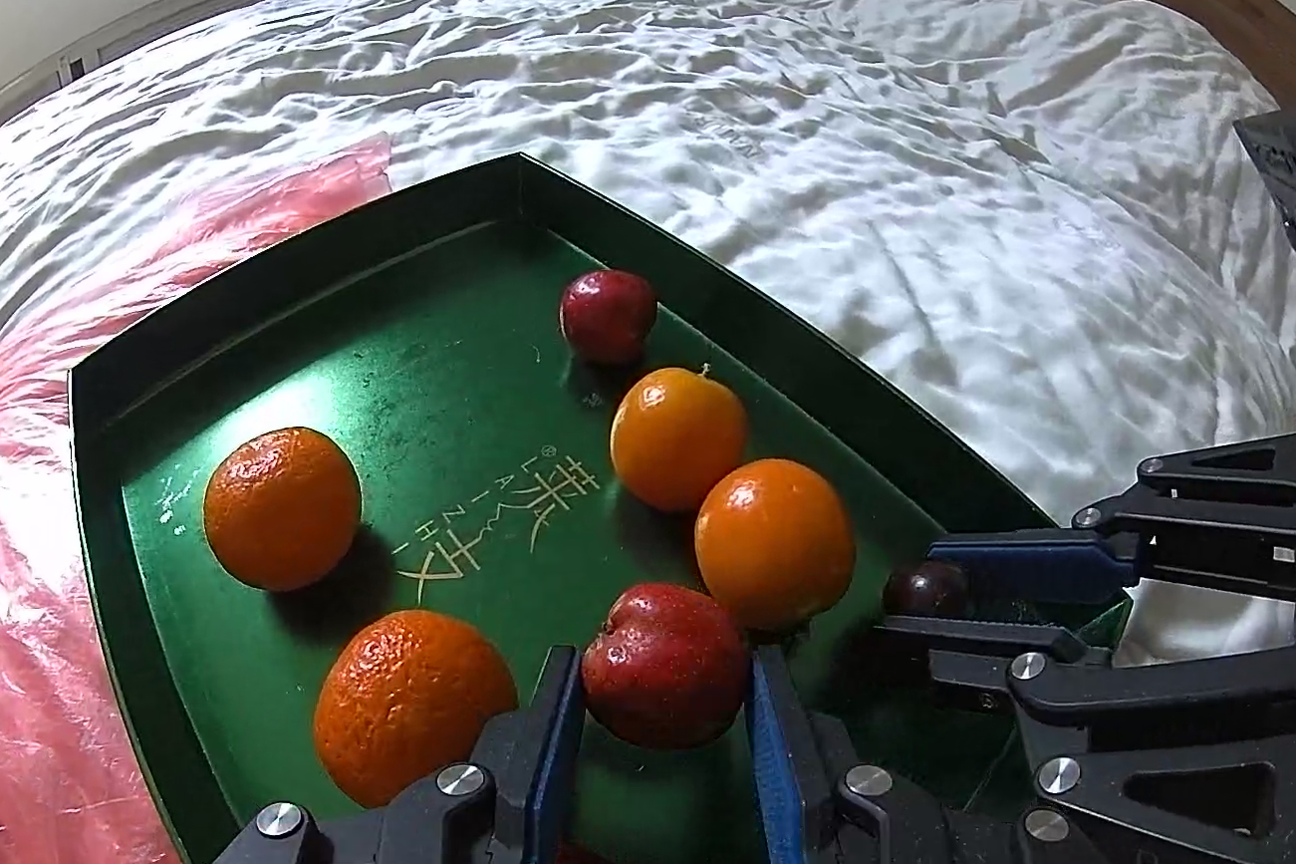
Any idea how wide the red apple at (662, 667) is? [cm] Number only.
3.1
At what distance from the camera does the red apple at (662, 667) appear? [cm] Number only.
10.4
